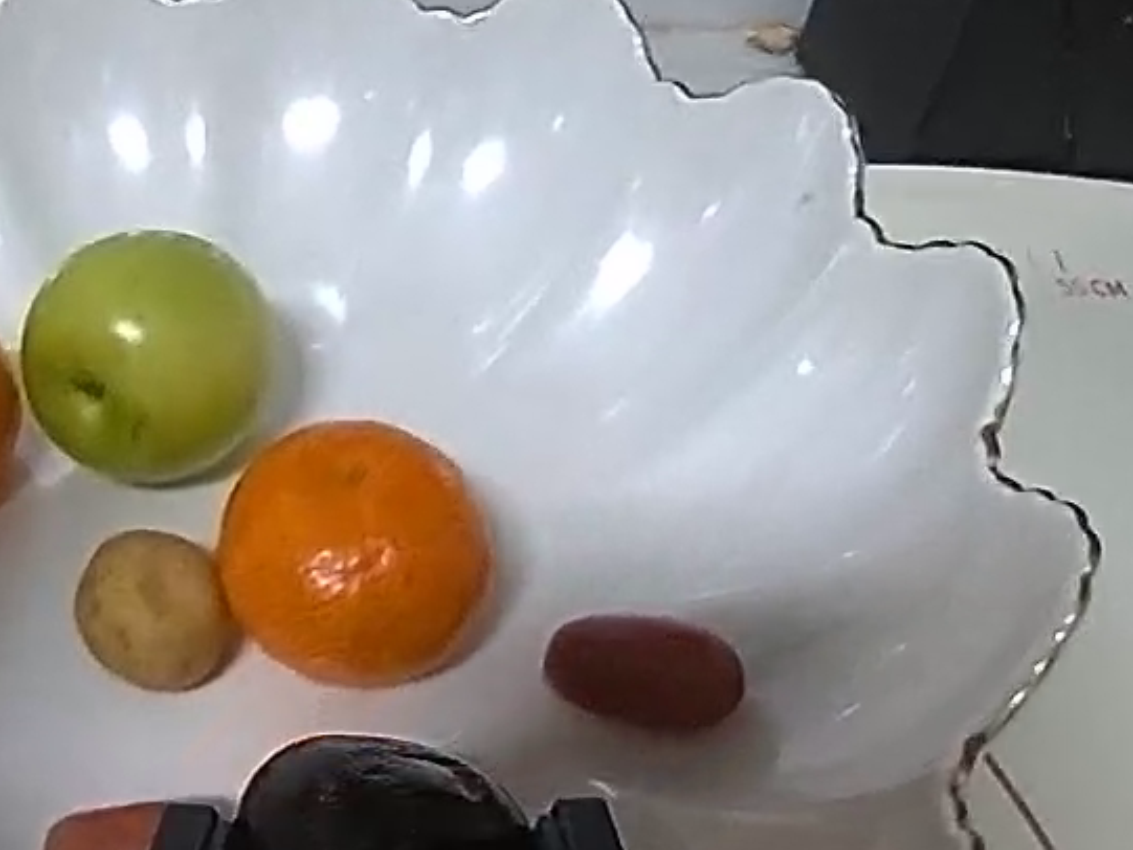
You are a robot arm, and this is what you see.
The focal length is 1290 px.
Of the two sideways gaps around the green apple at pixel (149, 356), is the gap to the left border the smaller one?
Yes

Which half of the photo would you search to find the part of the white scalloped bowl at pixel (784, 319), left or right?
Right

